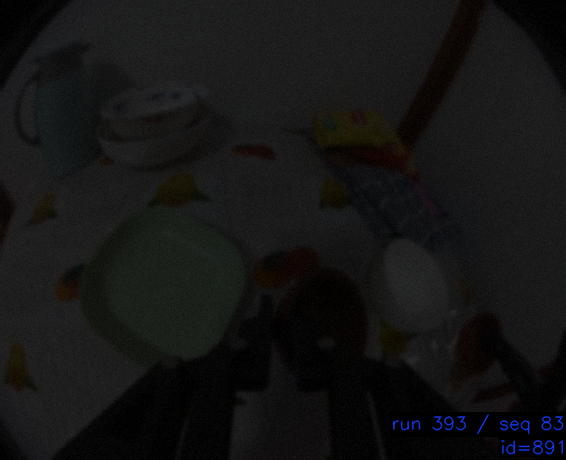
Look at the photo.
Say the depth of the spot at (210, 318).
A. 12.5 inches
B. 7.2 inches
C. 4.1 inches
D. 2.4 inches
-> B
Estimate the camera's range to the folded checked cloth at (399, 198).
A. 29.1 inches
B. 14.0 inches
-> B
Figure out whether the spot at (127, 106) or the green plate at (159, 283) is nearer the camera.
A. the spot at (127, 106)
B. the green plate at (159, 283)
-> B
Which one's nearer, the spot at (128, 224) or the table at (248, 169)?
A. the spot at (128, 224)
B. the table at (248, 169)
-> A
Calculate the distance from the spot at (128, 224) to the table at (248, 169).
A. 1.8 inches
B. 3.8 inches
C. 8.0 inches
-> C
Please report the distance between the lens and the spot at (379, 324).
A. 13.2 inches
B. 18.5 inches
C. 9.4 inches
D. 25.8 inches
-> C
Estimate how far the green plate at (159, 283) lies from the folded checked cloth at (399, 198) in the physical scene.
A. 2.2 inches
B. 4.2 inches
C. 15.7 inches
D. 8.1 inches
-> C
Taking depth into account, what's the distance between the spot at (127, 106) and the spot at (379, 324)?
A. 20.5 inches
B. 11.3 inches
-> A
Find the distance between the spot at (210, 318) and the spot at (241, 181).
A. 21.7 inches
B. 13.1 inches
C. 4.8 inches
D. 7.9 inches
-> D
